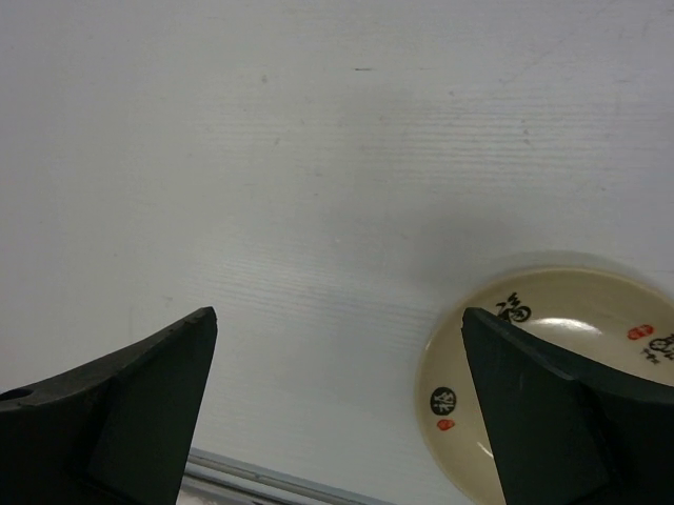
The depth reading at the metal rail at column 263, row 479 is 0.297 m.
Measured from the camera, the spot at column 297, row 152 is 0.254 m away.
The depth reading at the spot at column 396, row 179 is 0.238 m.
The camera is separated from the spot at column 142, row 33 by 0.274 m.
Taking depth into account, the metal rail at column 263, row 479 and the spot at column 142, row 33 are 0.321 m apart.
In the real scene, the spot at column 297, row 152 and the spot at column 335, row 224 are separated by 0.050 m, point to point.
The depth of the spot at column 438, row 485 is 0.257 m.
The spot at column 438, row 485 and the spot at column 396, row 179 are 0.191 m apart.
